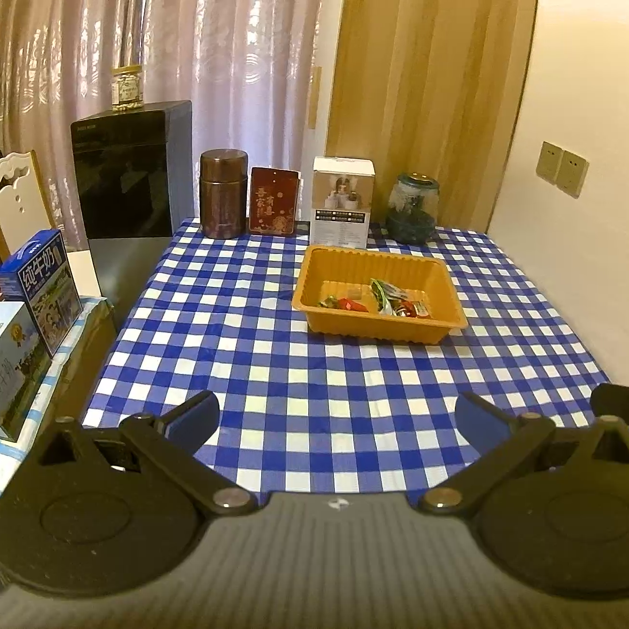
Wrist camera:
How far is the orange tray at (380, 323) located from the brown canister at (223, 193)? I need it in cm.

46.3 cm.

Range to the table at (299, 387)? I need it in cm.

48.7 cm.

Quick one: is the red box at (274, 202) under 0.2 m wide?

Yes.

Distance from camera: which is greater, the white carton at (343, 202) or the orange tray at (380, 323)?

The white carton.

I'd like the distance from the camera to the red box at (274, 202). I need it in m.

0.789 m.

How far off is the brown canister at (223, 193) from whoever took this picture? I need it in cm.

74.3 cm.

